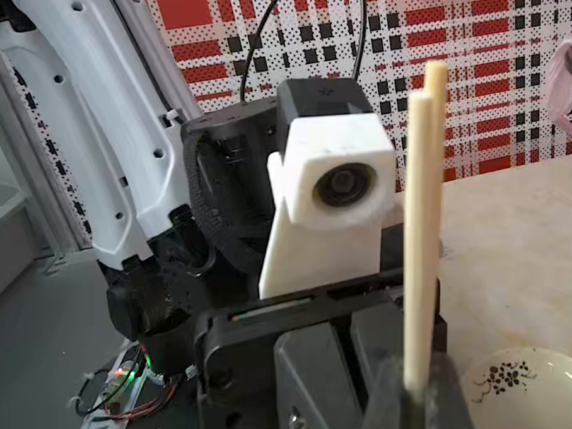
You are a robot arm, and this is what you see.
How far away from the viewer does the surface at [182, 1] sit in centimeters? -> 65.9 cm.
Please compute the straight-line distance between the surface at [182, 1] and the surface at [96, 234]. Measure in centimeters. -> 38.1 cm.
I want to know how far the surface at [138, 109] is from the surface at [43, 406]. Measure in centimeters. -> 36.6 cm.
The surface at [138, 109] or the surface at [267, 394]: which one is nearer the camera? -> The surface at [267, 394].
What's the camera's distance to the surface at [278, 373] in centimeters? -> 16.7 cm.
